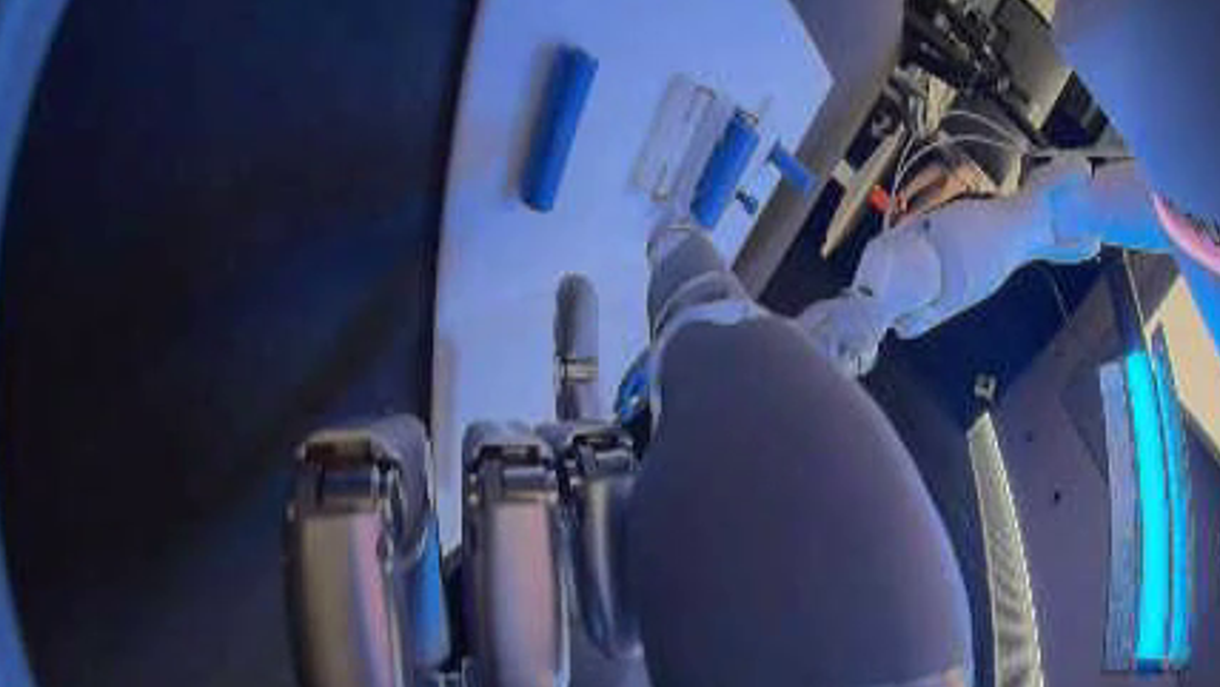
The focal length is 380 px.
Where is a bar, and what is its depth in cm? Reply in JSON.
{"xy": [562, 126], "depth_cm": 12.3}
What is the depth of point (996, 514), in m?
1.86
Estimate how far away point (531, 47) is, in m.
0.11
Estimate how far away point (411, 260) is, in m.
0.13
